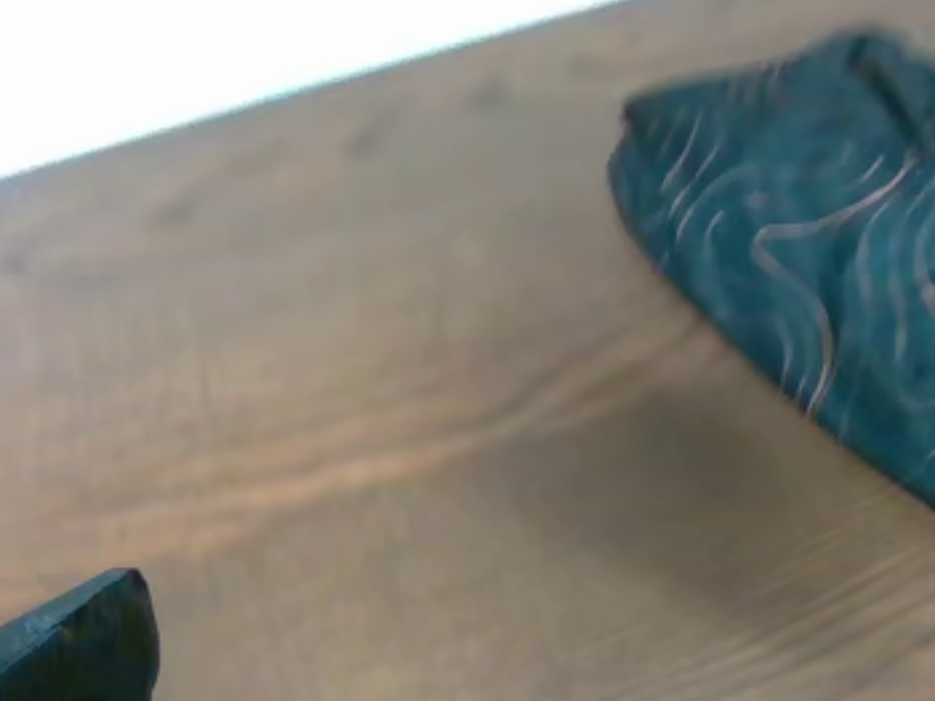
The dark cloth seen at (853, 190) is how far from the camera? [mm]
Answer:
approximately 461 millimetres
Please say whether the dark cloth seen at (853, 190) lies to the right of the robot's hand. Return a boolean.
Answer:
true
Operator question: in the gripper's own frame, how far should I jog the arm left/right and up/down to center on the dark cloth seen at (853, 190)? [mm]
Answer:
right by 146 millimetres, down by 55 millimetres
